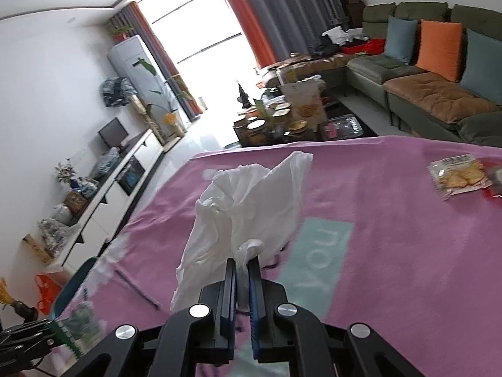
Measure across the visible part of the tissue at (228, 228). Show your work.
True size ≈ 5.2 cm
Endpoints: (194, 219), (286, 245)
Size in pixels = sqrt((286 - 194)^2 + (245 - 219)^2) = 96 px
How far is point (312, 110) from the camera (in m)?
0.91
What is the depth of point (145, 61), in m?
2.53
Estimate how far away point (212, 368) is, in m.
0.14
